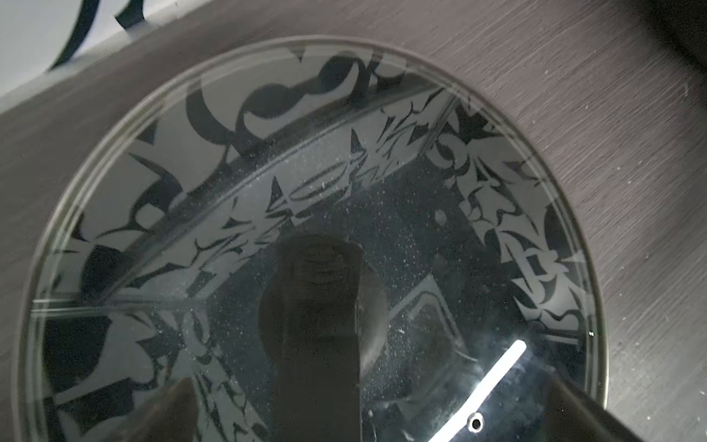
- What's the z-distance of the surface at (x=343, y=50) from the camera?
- The depth is 22.2 cm.
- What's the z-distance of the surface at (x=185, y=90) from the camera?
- The depth is 21.5 cm.
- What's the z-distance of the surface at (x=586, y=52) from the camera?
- The depth is 33.1 cm.
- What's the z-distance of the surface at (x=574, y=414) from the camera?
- The depth is 8.4 cm.
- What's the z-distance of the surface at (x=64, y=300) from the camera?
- The depth is 20.2 cm.
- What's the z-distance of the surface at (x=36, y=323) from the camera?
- The depth is 18.8 cm.
